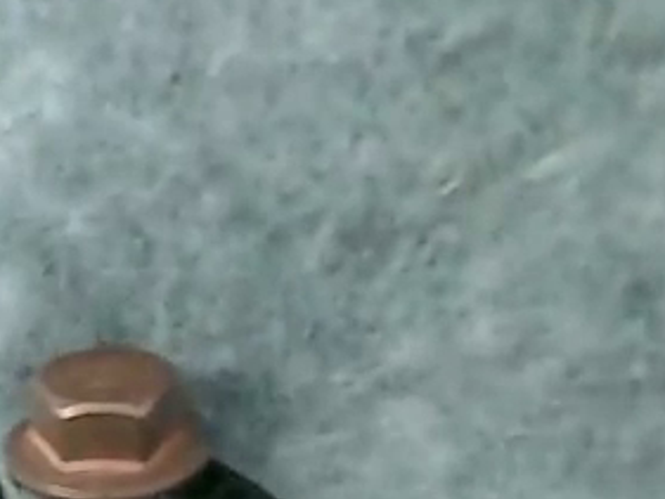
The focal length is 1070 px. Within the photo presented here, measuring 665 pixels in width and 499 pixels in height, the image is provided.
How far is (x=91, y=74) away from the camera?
0.104m

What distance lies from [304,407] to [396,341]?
12 millimetres

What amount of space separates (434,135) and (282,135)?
15 mm

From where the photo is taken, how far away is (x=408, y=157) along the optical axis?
0.109m

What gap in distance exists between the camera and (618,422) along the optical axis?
4.69 inches

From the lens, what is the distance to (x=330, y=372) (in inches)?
4.49

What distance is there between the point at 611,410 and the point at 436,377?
0.019 meters

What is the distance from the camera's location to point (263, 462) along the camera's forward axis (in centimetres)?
11.6

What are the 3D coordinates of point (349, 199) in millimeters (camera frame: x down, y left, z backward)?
(-5, -2, -110)

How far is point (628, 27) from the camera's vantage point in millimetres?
108

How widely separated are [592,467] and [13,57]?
2.95 inches

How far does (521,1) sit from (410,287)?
0.096 feet

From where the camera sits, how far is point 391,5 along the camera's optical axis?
4.13 inches

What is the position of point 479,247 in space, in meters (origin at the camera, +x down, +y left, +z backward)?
(0.000, -0.015, -0.112)

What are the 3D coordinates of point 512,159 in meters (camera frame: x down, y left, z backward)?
(-0.009, -0.017, -0.110)

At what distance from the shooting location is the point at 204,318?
0.365ft

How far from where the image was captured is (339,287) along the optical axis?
0.112m
